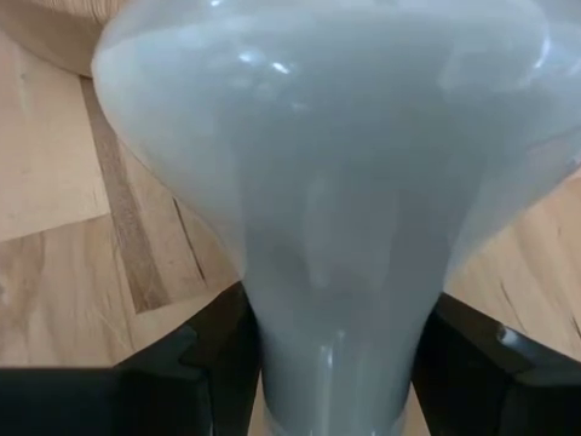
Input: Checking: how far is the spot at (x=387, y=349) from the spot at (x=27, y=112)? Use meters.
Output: 0.131
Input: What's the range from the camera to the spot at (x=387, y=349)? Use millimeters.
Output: 81
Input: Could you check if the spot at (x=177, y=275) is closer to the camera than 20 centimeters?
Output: Yes.
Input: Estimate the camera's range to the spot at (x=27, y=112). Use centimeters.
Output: 12.7
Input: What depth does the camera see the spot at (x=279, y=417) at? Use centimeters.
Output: 8.9
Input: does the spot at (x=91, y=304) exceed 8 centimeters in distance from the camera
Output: Yes.
